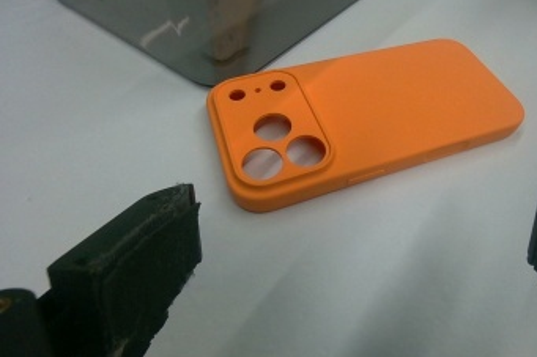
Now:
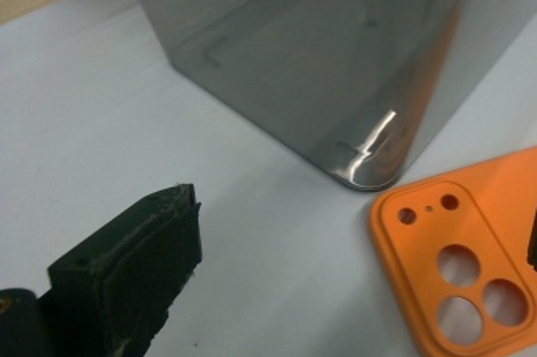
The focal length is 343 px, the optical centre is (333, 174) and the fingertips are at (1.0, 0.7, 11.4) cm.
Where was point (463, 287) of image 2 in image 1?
[273, 141]
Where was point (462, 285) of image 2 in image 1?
[274, 142]
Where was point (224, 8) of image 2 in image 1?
out of view
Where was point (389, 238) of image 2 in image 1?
[217, 110]
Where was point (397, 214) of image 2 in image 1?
[228, 94]
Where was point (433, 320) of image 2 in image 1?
[238, 163]
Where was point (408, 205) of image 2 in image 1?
[240, 87]
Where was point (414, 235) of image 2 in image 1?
[239, 107]
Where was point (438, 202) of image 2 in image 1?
[268, 85]
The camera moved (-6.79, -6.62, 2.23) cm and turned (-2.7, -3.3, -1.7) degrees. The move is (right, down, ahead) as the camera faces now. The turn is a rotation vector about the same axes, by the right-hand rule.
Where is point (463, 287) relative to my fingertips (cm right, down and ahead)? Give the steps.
Same point in image 1: (273, 141)
Lens distortion: small
With the camera's turn undone = (273, 141) rotated by (2.7, 3.3, 1.7) degrees = (294, 123)
Shift in x = 294 - 463 = -169 px
Pixels from centre = 294 - 333 = -39 px
Depth = (focal length * move right - pixels from centre * move ahead) / shift = (343 * (-6.79) - (-39) * 2.23) / (-169) = (-2328.97 - (-86.97)) / (-169) = -2242 / (-169) = 13.3 cm
Right of the camera = (x - centre x) * depth / focal length = (463 - 333) * 13.3 / 343 = 5.0 cm
Down from the camera = (y - centre y) * depth / focal length = (287 - 174) * 13.3 / 343 = 4.4 cm
Offset = (right, down, depth) - fingertips = (5.0, 4.4, 13.3) - (1.0, 0.7, 11.4) = (4.0, 3.7, 1.9) cm
Is that point where the fingertips would close? no
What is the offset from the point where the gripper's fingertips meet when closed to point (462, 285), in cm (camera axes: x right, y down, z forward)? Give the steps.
Same point in image 1: (274, 142)
Lens distortion: small
With the camera's turn undone = (274, 142) rotated by (2.7, 3.3, 1.7) degrees = (295, 124)
Shift in x = 295 - 462 = -167 px
Pixels from centre = 295 - 333 = -38 px
Depth = (focal length * move right - pixels from centre * move ahead) / shift = (343 * (-6.79) - (-38) * 2.23) / (-167) = (-2328.97 - (-84.74)) / (-167) = -2244.23 / (-167) = 13.4 cm
Right of the camera = (x - centre x) * depth / focal length = (462 - 333) * 13.4 / 343 = 5.0 cm
Down from the camera = (y - centre y) * depth / focal length = (285 - 174) * 13.4 / 343 = 4.3 cm
Offset = (right, down, depth) - fingertips = (5.0, 4.3, 13.4) - (1.0, 0.7, 11.4) = (4.0, 3.6, 2.0) cm
Is that point where the fingertips would close? no
